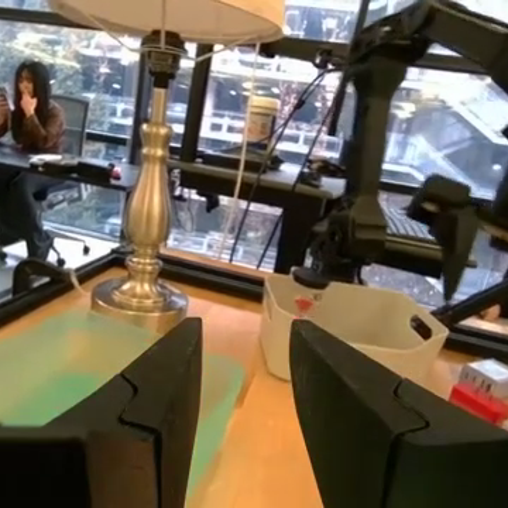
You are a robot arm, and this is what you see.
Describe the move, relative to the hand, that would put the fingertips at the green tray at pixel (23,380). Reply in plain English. The hand-frame displacement from the fingertips to the green tray is 176 mm left, 193 mm down and 259 mm forward.
